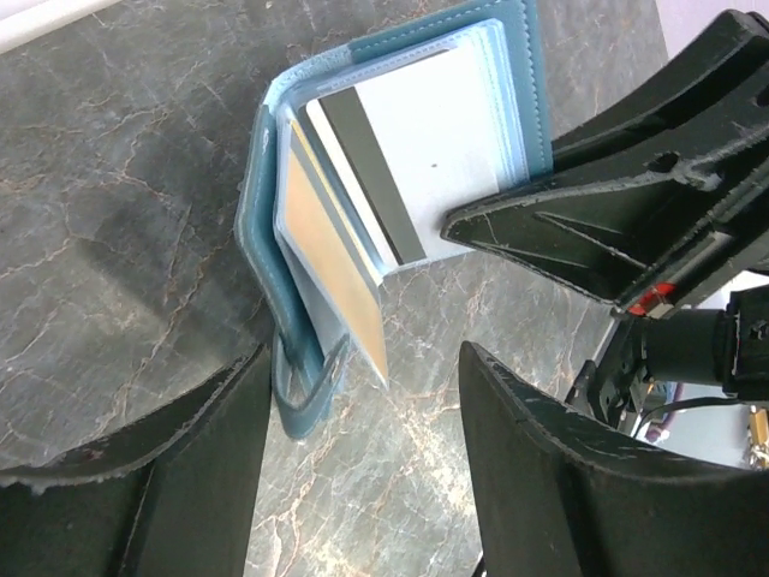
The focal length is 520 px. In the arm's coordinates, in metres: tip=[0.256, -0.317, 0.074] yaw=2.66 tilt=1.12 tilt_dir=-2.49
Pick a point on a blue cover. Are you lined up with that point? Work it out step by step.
Blue cover: pixel (300, 363)
Where the gripper would land if lowered straight down: (335, 353)
Error right in the picture ≈ -0.012 m
Error up in the picture ≈ -0.003 m
Picture right, in the arm's axes = (cos(yaw), sin(yaw)) = (cos(2.66), sin(2.66)) = (-0.886, 0.463)
Picture up, in the arm's axes = (-sin(yaw), cos(yaw)) = (-0.463, -0.886)
Move = error right · picture right + error up · picture up = -0.012 · (-0.886, 0.463) + (-0.003) · (-0.463, -0.886) = (0.012, -0.003) m
Target = tip + move = (0.256, -0.317) + (0.012, -0.003) = (0.268, -0.320) m
Distance to move = √(0.012² + (-0.003)²) = 0.012 m
Lined up (within 0.02 m)? 0.012 < 0.02, so yes
